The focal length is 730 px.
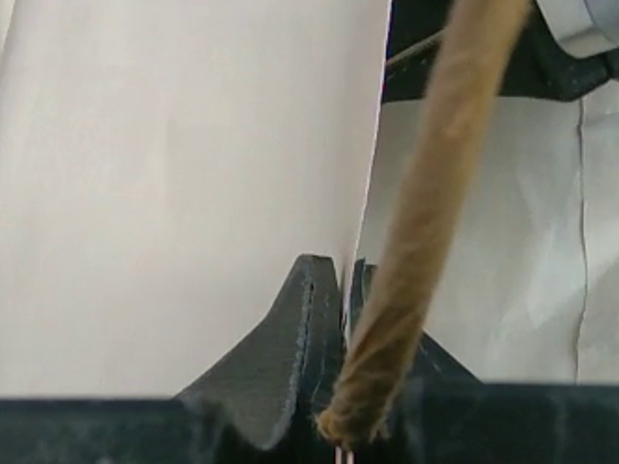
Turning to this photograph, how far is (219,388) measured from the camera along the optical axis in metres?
0.086

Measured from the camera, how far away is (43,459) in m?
0.034

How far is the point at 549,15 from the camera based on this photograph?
0.407 ft

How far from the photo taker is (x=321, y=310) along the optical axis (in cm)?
11.5

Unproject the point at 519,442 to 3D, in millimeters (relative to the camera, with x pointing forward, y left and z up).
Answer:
(33, -9, -9)

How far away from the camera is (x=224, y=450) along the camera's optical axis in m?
0.040

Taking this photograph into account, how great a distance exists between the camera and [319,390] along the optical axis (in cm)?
8.6

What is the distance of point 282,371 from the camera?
0.090 meters

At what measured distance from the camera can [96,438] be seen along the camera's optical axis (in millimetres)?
34

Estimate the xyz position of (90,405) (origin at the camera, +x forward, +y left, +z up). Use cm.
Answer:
(3.6, 1.0, -0.8)

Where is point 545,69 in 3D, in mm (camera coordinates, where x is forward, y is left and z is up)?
(171, -57, 39)

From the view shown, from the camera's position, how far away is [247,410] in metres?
0.077
